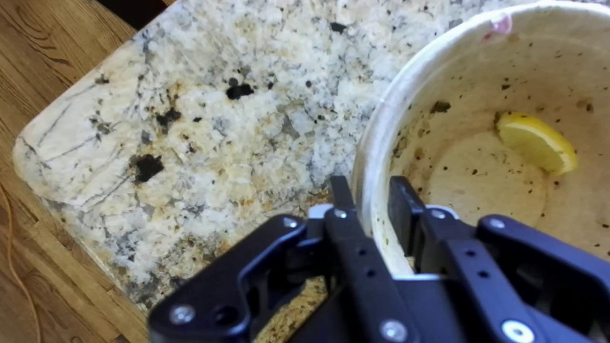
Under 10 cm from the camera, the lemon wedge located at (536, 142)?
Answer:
No.
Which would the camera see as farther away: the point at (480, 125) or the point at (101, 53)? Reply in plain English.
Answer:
The point at (101, 53) is farther.
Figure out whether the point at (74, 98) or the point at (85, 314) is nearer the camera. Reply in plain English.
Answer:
The point at (74, 98) is in front.
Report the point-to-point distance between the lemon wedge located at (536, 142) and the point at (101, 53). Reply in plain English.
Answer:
About 123.9 cm.
